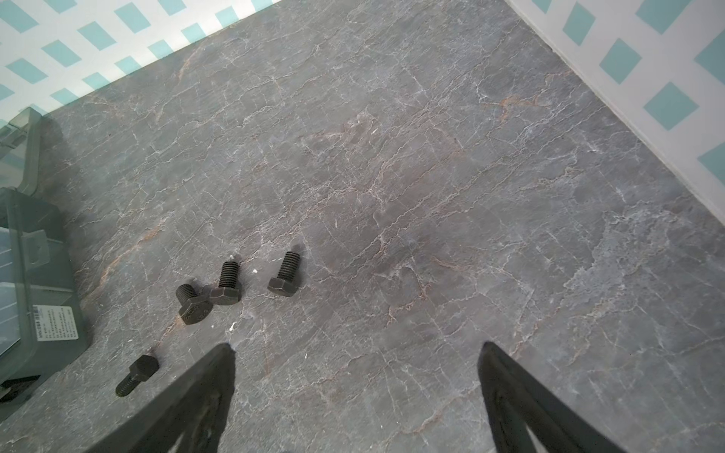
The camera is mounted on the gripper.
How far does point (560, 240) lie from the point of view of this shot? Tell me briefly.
The camera sees point (560, 240) at a depth of 7.7 inches.
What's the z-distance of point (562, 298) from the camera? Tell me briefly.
The z-distance from the camera to point (562, 298) is 7.2 inches.
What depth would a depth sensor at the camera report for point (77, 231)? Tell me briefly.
The camera sees point (77, 231) at a depth of 11.8 inches.
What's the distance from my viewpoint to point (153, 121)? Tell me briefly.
Looking through the camera, point (153, 121) is about 13.4 inches away.
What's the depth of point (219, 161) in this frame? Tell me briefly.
The distance from the camera to point (219, 161) is 11.5 inches.
